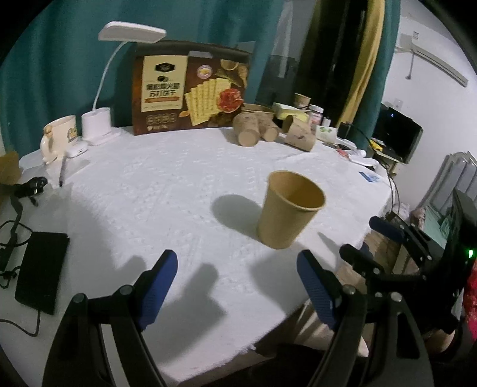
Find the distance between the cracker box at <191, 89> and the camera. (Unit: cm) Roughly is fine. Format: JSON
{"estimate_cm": 41}
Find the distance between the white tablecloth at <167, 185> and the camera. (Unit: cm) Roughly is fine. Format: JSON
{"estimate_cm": 28}
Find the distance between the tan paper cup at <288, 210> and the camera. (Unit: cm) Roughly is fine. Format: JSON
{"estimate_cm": 18}
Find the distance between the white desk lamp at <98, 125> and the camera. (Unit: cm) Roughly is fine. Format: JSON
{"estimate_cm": 34}
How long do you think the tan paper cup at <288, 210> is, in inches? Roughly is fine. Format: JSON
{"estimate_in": 4}
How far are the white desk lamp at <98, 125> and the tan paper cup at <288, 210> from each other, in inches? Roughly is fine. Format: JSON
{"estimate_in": 19}
